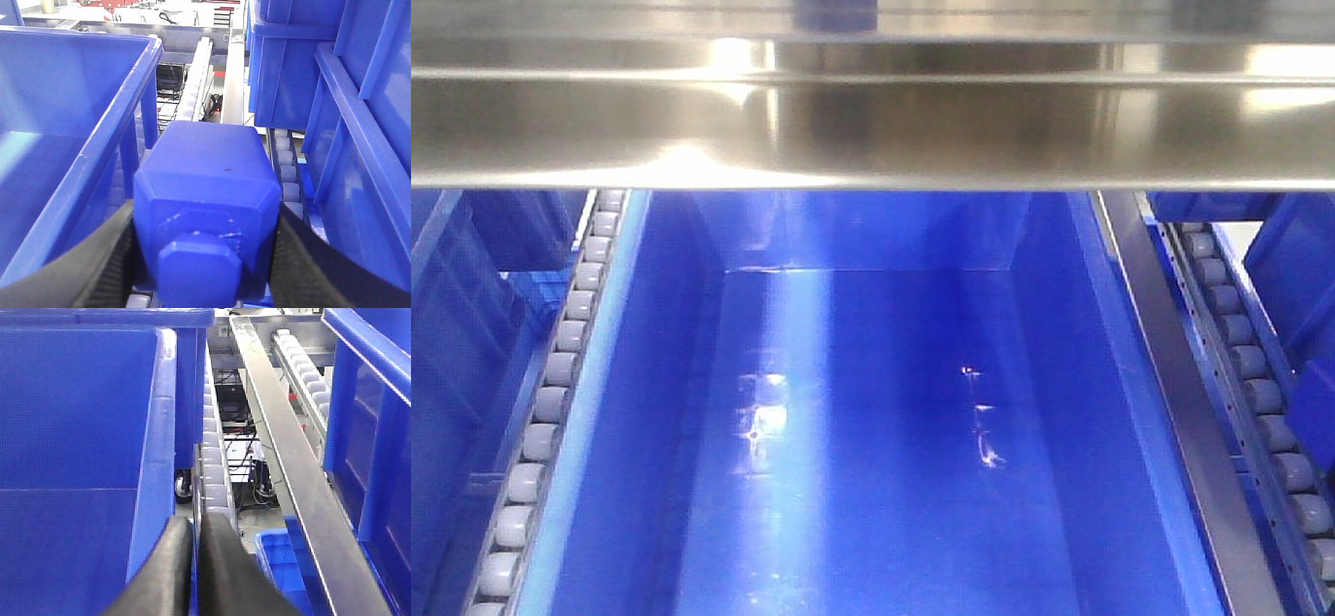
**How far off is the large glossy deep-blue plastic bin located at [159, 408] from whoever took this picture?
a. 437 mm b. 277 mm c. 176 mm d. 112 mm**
b

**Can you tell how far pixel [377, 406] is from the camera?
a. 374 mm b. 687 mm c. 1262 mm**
a

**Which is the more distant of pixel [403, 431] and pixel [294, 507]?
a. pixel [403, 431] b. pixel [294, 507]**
b

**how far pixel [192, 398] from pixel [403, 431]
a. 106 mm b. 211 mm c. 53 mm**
b

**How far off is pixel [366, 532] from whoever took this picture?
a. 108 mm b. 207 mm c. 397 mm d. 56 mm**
c

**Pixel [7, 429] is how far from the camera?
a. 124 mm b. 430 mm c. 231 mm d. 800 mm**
b

